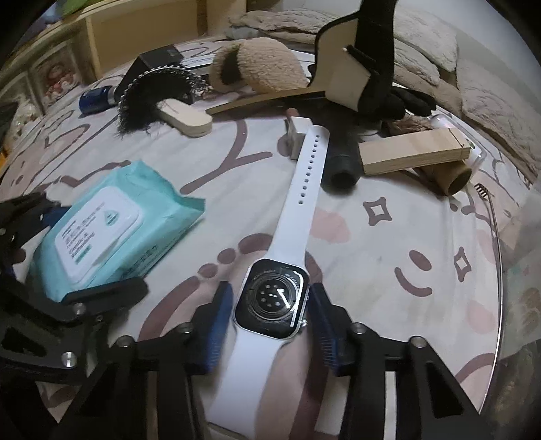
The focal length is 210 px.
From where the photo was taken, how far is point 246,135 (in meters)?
0.220

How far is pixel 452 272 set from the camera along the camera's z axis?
4.81 inches

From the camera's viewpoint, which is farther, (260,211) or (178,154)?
(178,154)

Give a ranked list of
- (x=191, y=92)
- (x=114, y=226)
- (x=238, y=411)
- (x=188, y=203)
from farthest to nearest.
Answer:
(x=191, y=92) → (x=188, y=203) → (x=114, y=226) → (x=238, y=411)

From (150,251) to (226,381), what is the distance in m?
0.086

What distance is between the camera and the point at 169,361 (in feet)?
0.180

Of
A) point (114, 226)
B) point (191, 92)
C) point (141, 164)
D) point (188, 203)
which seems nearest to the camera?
point (114, 226)

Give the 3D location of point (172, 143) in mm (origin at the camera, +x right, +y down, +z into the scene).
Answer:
(-108, -87, 207)

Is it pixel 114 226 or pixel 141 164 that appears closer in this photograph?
pixel 114 226

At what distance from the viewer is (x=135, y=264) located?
106 millimetres

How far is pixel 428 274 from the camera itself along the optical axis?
0.122 meters

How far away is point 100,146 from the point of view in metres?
0.205

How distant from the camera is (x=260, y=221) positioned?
145 millimetres

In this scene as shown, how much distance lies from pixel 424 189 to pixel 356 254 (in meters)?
0.127

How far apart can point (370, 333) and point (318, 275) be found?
0.182 feet

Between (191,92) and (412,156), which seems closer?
(412,156)

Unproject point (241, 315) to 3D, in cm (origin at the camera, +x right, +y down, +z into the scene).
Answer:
(-1.5, 4.9, 10.2)

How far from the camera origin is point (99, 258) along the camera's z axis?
3.66 inches

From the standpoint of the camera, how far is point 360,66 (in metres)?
0.116

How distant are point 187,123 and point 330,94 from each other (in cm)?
15.7

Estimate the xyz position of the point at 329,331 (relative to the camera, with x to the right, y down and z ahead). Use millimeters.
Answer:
(24, 45, 75)

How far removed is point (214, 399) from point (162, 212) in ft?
0.372

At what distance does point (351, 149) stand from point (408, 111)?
14.3 cm
